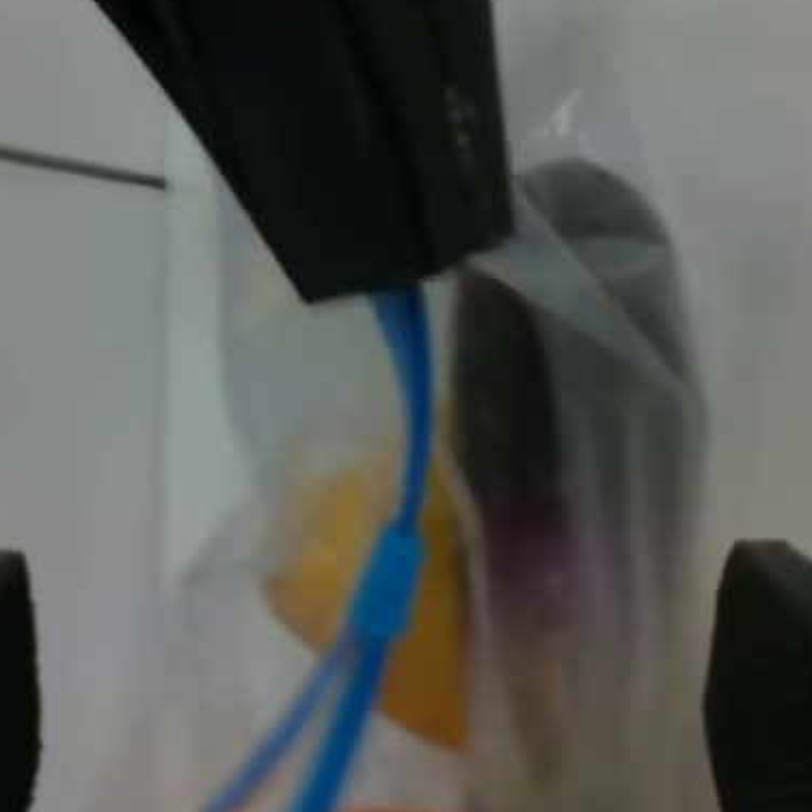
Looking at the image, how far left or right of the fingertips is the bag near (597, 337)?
Estimate: 4.6 cm to the right.

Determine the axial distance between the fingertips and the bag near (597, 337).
13.3 cm ahead.

